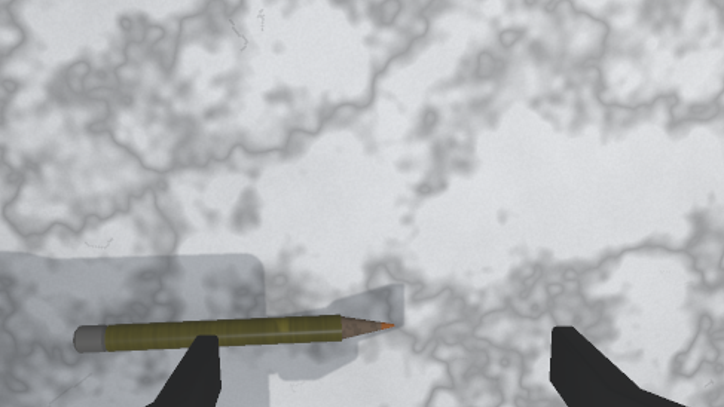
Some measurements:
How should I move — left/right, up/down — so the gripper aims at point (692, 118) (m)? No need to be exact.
Right 0.09 meters; up 0.05 meters.
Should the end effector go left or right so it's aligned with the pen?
Left.
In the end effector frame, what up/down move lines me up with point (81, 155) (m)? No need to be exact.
Up 0.04 meters.
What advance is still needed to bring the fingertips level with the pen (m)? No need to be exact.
0.04 meters.
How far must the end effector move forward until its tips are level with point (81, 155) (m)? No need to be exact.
0.05 meters.
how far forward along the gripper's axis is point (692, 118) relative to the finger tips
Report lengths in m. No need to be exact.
0.06 meters.
